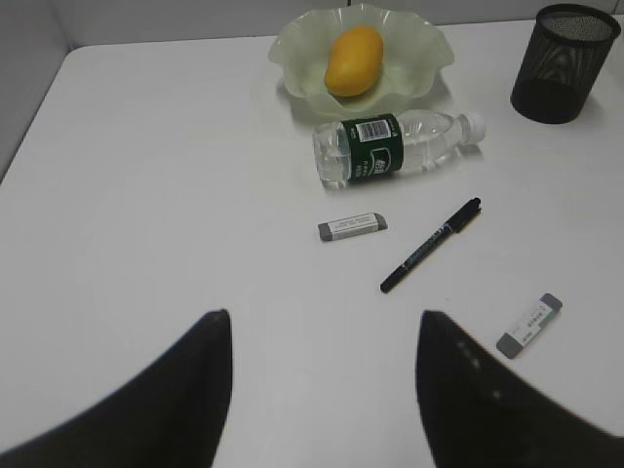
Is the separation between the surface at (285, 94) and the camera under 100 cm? yes
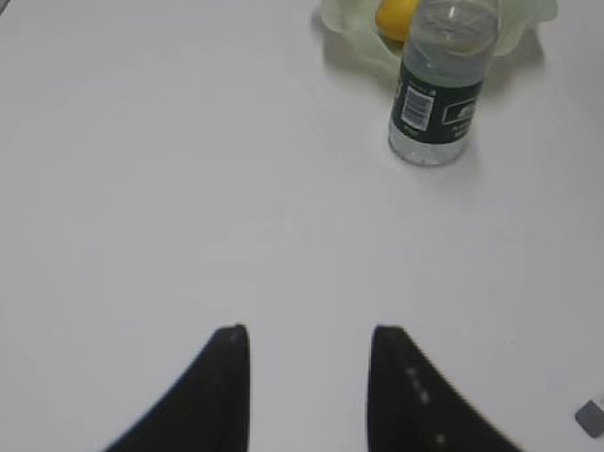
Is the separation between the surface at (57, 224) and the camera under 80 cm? yes
